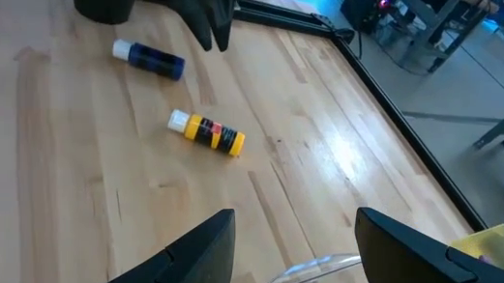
From the end effector fingertips to the blue bottle seen at (150,59) it is 445 millimeters.
